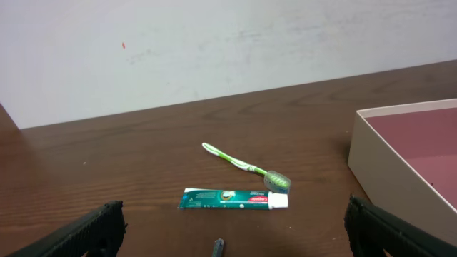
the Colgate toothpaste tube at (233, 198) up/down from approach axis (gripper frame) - 14 cm down
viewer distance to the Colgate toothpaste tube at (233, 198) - 30 cm
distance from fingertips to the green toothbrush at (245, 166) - 26 cm
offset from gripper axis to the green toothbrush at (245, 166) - 2 cm right, 14 cm down
